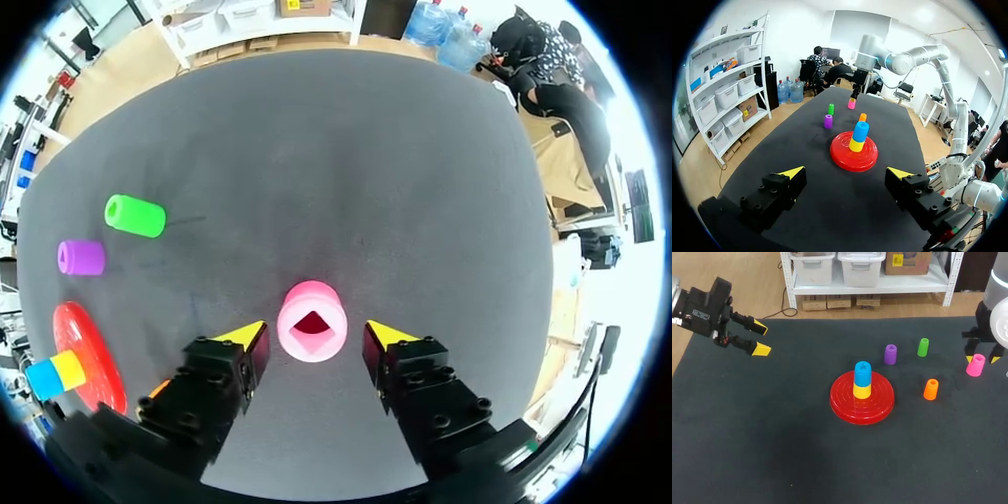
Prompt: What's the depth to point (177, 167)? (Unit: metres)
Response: ~0.158 m

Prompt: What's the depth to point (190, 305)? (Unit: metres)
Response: ~0.152 m

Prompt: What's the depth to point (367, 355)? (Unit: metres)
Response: ~0.100 m

